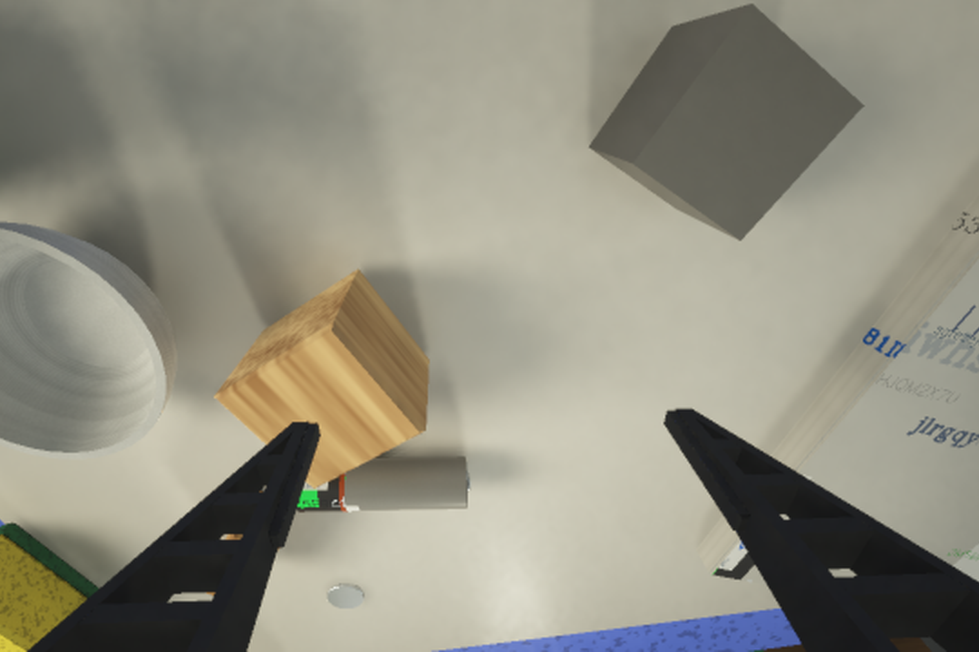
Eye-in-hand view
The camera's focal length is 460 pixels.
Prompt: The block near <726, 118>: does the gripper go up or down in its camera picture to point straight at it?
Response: up

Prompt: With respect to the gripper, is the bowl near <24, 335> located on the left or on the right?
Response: left

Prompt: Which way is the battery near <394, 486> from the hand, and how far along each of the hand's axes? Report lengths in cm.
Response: 3.2 centimeters left, then 7.1 centimeters down, then 4.5 centimeters forward

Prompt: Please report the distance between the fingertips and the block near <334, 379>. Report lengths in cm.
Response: 4.7 centimeters

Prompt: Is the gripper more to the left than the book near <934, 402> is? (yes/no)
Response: yes

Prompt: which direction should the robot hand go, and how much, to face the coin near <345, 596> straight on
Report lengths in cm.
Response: 6.4 centimeters left, then 16.8 centimeters down

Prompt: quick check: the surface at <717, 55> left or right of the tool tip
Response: right

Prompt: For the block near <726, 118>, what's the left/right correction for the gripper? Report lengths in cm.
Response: 5.4 centimeters right

